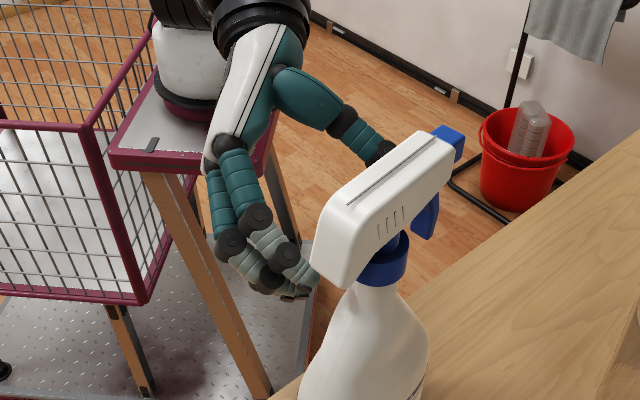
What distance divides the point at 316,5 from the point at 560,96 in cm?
135.8

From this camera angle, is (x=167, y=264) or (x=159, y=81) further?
(x=167, y=264)

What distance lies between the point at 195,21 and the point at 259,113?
0.500 meters

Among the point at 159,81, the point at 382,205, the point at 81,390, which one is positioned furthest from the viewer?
the point at 81,390

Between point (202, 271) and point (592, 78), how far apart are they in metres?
1.528

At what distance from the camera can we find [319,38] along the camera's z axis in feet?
9.347

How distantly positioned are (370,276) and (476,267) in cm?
31.6

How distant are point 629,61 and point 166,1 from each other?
1.556 metres

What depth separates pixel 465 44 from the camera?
89.20 inches

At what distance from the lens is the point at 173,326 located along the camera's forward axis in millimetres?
1442

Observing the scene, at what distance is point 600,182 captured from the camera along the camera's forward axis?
0.678 meters

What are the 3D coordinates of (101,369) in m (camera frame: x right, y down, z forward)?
(-0.507, 0.394, 1.355)

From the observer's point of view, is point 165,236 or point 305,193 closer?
point 165,236

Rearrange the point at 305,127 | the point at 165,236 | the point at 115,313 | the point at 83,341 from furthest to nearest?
1. the point at 305,127
2. the point at 83,341
3. the point at 165,236
4. the point at 115,313

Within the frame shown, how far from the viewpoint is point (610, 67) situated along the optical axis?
1847mm

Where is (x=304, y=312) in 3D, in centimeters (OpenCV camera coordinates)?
(-3.9, 28.4, 147.2)

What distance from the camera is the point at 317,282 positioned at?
1.020ft

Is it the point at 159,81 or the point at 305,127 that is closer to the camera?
the point at 159,81

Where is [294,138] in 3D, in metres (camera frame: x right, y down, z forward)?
(-0.099, -0.238, 2.255)

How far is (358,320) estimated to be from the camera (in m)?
0.328

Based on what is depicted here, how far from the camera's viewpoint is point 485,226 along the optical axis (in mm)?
1901

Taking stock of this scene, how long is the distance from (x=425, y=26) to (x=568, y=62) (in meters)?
0.641

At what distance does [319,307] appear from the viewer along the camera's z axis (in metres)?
1.666
